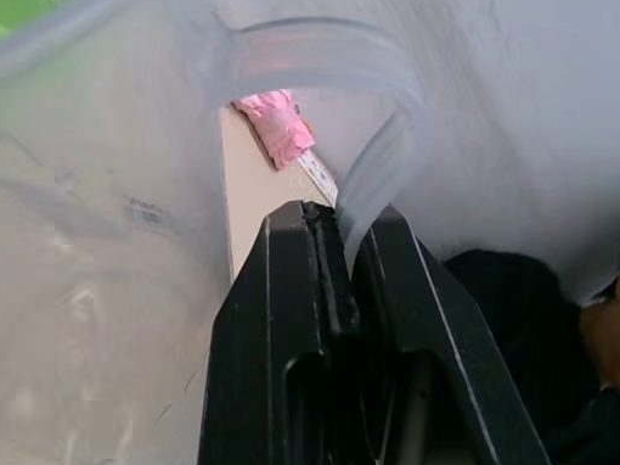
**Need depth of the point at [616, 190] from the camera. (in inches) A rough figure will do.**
about 32 in

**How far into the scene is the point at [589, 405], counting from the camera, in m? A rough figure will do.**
about 0.85 m

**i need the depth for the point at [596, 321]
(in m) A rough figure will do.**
about 0.84 m

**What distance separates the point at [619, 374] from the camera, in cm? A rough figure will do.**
about 82 cm

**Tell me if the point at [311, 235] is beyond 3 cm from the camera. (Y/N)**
Y

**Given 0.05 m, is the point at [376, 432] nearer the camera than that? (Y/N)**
N

